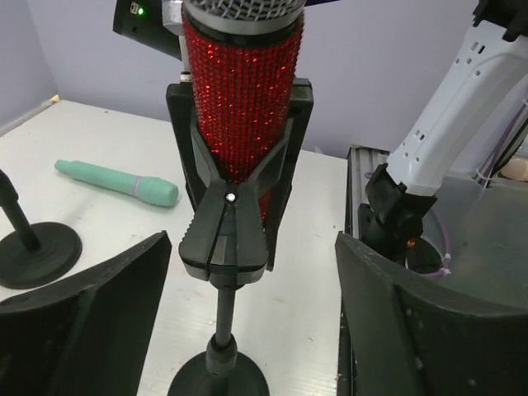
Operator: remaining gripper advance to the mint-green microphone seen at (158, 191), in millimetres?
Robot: Looks like 269 mm.
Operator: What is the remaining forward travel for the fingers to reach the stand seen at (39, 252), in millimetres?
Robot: The stand seen at (39, 252) is 148 mm ahead.
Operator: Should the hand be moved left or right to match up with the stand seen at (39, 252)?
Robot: Left, I think.
